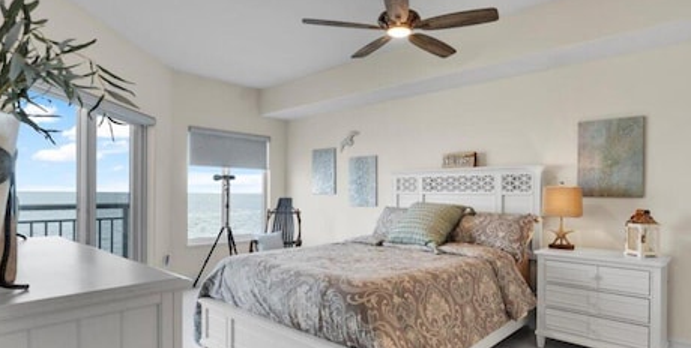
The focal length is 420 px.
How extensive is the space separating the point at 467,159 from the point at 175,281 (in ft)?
10.6

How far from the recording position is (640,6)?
248 cm

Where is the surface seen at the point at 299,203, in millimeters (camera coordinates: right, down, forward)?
(-606, 402, 5872)

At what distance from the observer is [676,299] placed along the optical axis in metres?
2.74

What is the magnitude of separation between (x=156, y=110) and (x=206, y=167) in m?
0.96

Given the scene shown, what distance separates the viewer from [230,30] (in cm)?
368

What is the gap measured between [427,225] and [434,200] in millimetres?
780

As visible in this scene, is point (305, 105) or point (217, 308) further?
point (305, 105)

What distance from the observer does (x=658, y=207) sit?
111 inches

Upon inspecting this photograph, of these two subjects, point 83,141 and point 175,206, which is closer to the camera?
point 83,141

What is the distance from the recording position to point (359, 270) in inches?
98.2

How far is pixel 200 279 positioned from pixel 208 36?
112 inches

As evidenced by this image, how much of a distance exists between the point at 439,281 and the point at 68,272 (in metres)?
1.79

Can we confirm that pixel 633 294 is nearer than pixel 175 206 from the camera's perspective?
Yes

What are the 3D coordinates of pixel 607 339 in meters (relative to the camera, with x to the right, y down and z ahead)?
(1.77, 1.12, 2.65)

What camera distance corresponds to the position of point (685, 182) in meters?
2.69

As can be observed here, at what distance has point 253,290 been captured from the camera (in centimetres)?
267

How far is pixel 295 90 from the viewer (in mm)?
5186

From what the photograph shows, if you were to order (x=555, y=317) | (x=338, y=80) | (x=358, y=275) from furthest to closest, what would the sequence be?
(x=338, y=80)
(x=555, y=317)
(x=358, y=275)

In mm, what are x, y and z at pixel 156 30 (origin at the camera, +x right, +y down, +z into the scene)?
(-1591, -1232, 3726)

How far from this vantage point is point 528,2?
2907 millimetres

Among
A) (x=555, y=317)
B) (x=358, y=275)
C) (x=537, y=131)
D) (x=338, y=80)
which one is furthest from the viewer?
(x=338, y=80)

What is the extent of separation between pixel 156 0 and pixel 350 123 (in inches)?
101
